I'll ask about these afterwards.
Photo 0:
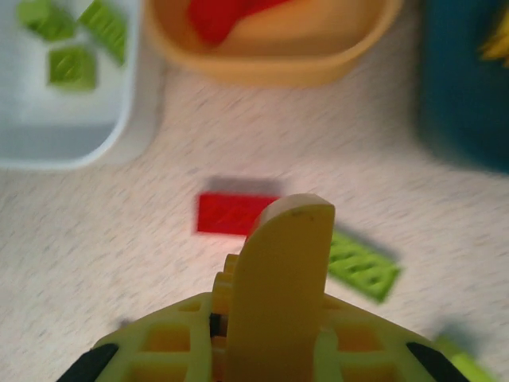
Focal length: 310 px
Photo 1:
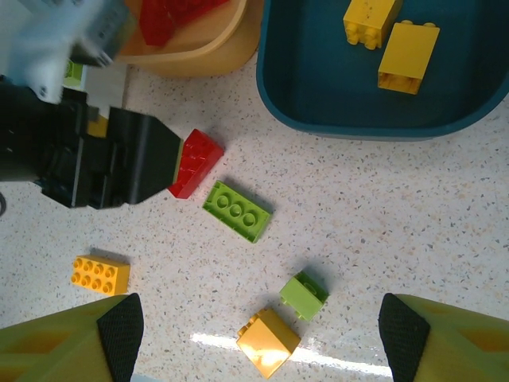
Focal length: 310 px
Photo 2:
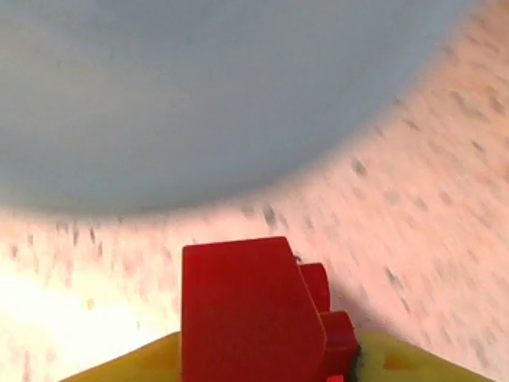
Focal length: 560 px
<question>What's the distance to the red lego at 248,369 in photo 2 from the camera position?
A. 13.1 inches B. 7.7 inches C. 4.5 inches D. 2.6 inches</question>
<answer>D</answer>
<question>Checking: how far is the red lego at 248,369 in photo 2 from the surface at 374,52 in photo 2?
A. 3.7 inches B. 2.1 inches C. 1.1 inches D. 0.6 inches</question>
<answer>A</answer>
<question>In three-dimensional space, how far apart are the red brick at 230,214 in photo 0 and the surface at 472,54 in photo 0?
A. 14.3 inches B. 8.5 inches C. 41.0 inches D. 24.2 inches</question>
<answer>B</answer>
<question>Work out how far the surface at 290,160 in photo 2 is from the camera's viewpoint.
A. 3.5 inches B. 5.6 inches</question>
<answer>B</answer>
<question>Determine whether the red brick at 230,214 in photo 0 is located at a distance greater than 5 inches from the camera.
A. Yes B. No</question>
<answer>A</answer>
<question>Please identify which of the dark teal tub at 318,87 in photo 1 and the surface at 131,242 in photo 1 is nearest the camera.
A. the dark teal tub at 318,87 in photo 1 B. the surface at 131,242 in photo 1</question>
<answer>A</answer>
